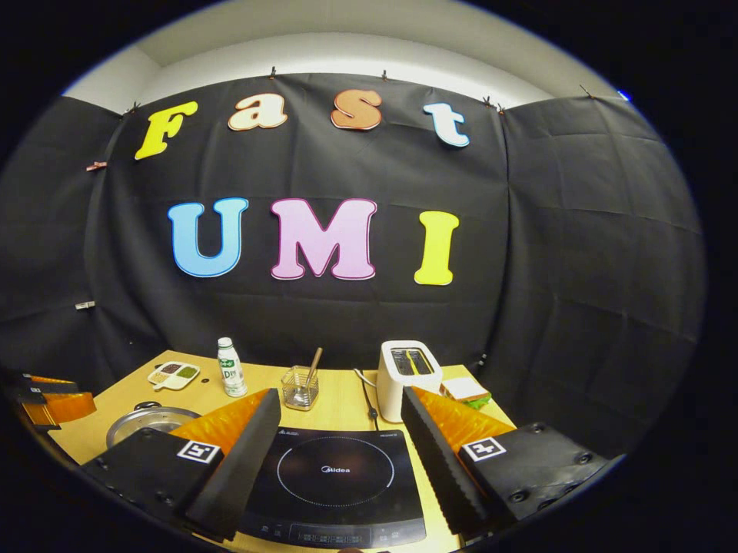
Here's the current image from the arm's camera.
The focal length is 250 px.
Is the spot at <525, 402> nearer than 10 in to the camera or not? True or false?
false
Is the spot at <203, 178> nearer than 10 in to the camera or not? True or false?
false
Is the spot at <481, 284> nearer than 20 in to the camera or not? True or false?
false
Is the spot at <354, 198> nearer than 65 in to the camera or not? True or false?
true
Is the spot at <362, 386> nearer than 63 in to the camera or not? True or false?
true
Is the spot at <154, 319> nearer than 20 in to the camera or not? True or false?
false
